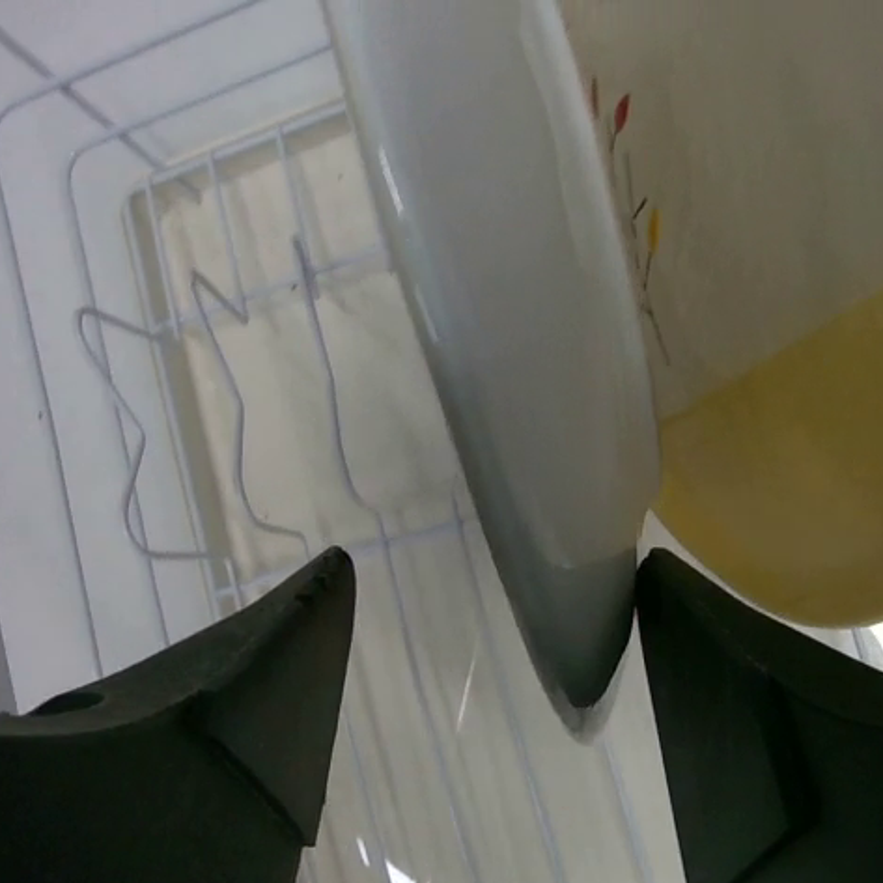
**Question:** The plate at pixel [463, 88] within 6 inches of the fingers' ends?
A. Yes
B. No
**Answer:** A

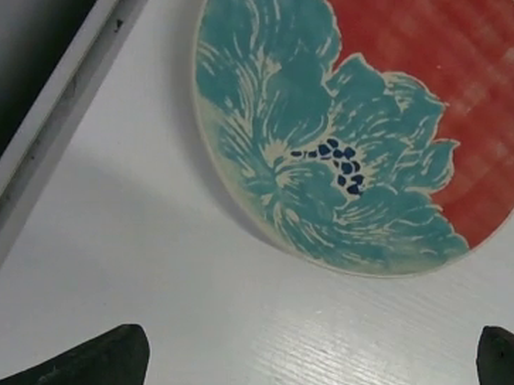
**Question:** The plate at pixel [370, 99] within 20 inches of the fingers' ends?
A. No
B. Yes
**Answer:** B

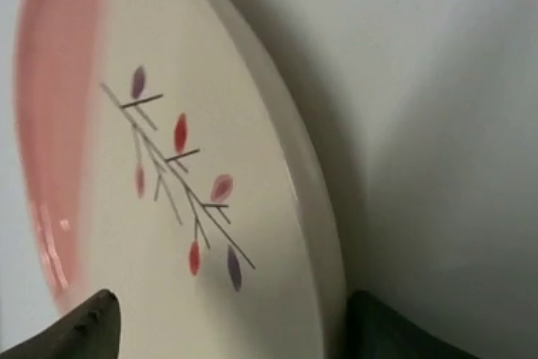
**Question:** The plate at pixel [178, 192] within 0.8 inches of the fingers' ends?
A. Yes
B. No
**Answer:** B

